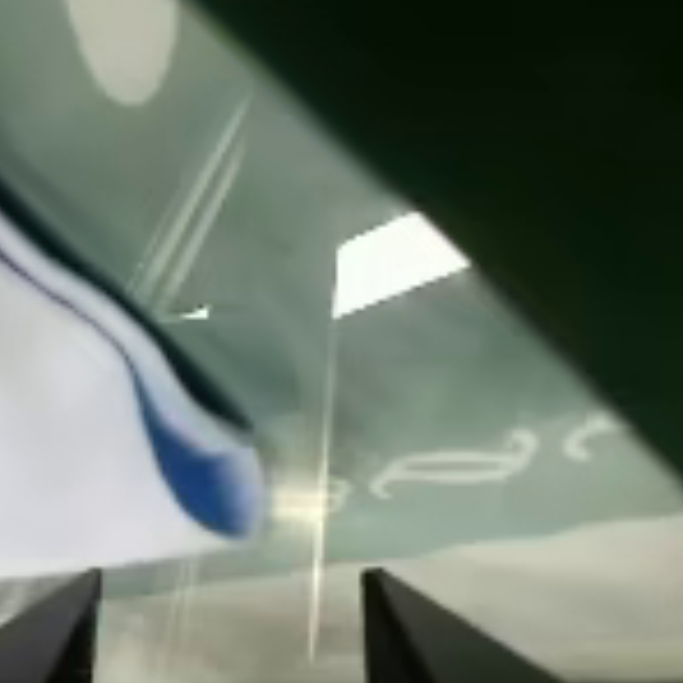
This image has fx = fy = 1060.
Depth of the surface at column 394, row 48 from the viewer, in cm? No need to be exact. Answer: 13cm
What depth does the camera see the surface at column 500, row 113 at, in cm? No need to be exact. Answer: 13cm
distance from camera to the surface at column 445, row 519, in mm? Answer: 207mm
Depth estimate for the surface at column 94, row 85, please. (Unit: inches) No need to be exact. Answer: 6in
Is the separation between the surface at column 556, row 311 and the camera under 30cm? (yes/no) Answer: yes
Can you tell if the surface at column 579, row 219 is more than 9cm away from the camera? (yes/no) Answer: yes
